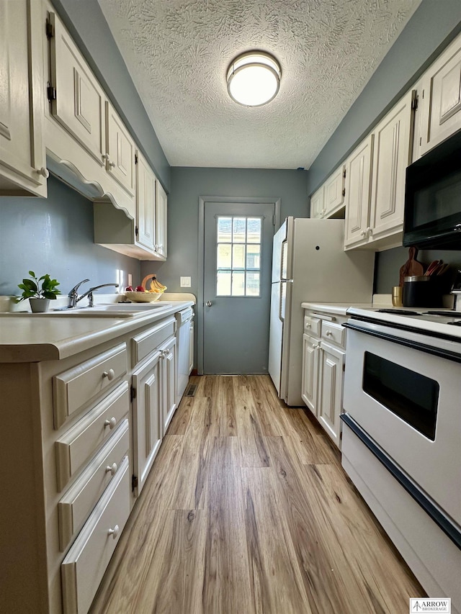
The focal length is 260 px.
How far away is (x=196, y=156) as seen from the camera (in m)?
2.82

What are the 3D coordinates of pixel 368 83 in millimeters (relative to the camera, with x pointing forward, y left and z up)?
(1774, -928, 1503)

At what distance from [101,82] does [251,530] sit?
89.1 inches

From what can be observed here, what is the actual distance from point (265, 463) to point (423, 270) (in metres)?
1.52

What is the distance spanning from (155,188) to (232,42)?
1314mm

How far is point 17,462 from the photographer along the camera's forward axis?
1.83ft

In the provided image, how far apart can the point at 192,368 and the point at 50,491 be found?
2541mm

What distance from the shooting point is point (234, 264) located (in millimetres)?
3121

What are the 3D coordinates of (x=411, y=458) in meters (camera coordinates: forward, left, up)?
(0.90, -0.62, -0.52)

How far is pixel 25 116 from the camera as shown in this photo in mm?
847

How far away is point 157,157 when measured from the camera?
2.48 m

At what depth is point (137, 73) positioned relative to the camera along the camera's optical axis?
1.72 metres

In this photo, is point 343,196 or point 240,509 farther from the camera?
point 343,196

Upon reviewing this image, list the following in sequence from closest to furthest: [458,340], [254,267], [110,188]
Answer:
[458,340] → [110,188] → [254,267]

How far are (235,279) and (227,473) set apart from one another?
2084mm

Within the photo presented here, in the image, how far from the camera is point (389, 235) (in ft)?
5.34

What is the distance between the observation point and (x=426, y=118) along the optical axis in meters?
1.29

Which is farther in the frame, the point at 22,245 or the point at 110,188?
the point at 110,188

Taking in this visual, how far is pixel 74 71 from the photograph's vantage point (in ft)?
3.69

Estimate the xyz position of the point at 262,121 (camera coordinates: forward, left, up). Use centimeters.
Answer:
(219, -27, 154)

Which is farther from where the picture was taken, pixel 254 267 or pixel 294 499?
pixel 254 267

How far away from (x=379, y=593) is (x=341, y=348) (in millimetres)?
1017

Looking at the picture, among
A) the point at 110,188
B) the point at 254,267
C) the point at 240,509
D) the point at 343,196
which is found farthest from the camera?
the point at 254,267
